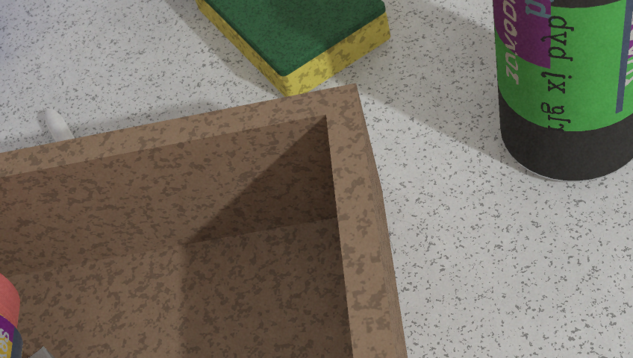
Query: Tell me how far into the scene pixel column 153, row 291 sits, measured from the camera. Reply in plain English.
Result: It's roughly 0.42 meters from the lens.
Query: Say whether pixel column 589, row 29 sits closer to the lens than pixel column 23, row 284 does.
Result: Yes.
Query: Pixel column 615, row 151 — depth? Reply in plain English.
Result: Pixel column 615, row 151 sits about 0.39 meters away.
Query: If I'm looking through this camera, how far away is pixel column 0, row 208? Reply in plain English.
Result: Approximately 0.40 meters.
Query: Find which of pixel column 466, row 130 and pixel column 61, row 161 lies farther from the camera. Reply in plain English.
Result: Pixel column 466, row 130 sits farther back.
